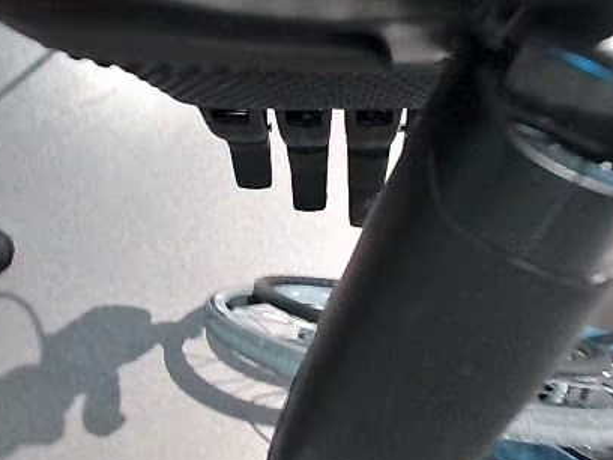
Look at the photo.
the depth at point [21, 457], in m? Its depth is about 0.552 m.
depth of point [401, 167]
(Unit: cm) Around 6.7 cm.
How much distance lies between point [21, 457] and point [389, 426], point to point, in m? I get 0.641 m.
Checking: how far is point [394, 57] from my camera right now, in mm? The depth is 57 mm.
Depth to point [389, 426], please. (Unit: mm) It's about 71 mm away.
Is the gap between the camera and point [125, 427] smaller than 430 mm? no
